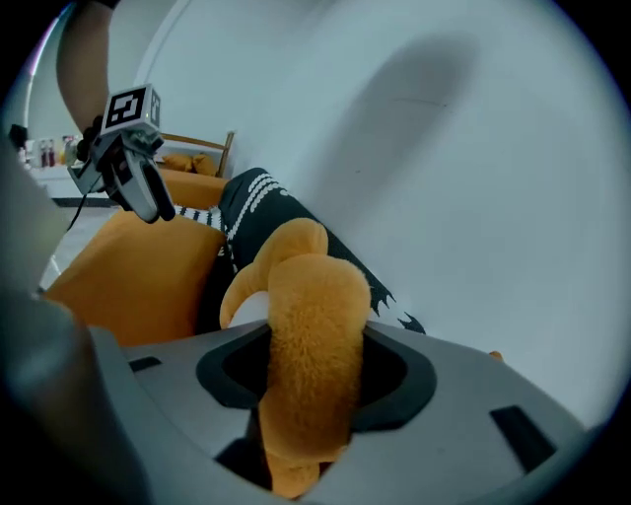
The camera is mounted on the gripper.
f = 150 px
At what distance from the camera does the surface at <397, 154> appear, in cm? 19.1
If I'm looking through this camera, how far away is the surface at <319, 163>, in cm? 33.0
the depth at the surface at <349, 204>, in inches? 10.3
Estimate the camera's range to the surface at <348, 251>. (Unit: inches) 9.8
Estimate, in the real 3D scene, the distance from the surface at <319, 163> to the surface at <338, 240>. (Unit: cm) 20.3
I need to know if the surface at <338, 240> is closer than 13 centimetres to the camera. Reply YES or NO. NO
